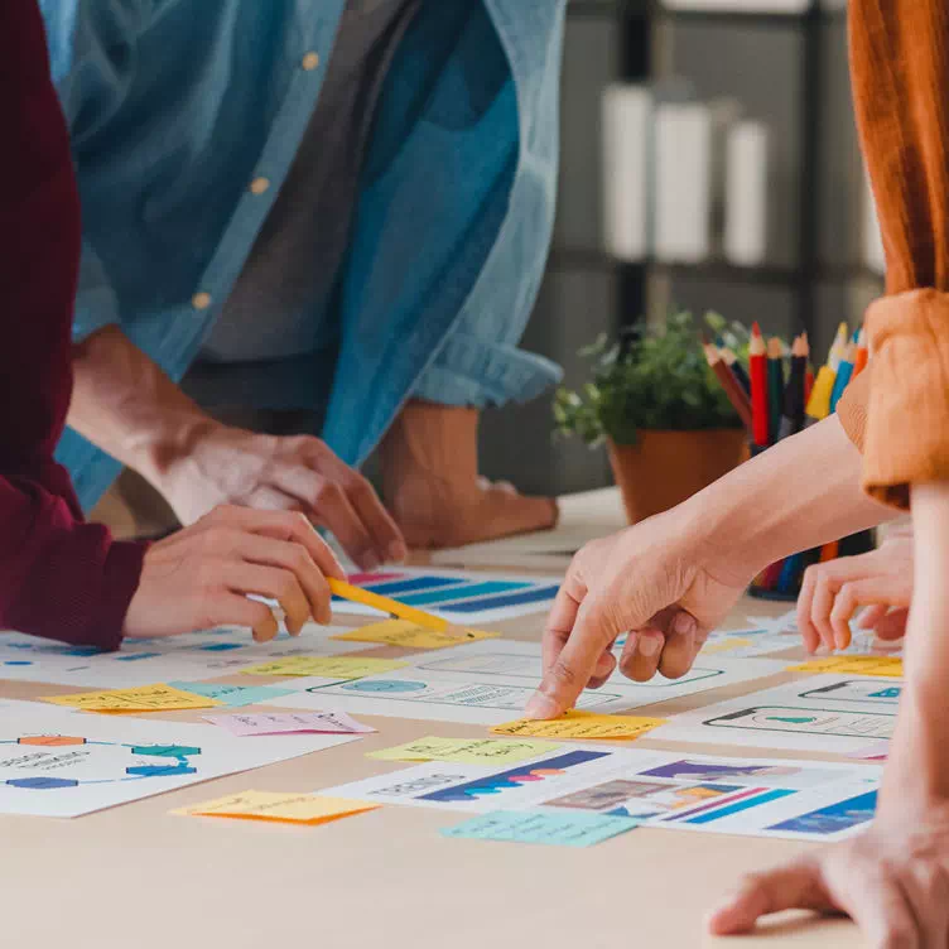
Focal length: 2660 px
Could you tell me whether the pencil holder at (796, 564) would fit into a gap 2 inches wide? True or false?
false
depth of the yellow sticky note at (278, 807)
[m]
1.278
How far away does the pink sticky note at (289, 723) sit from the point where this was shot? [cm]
143.3
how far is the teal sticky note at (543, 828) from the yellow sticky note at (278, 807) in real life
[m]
0.132
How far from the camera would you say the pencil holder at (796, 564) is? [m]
1.899
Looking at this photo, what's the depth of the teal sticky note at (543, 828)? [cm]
124.1
